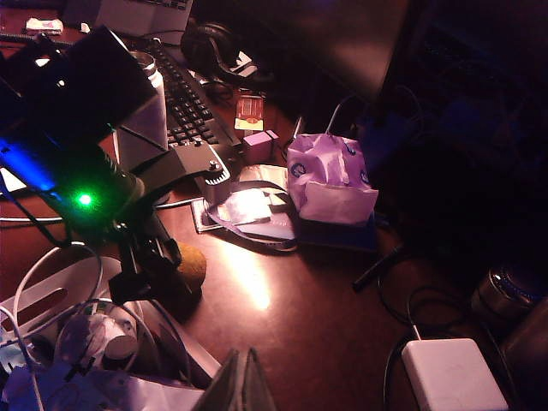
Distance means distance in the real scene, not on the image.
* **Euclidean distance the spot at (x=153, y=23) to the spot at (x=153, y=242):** 83.4 cm
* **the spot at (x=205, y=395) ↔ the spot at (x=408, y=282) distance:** 47.2 cm
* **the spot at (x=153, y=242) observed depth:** 29.9 cm
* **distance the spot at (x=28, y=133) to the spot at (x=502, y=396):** 46.4 cm
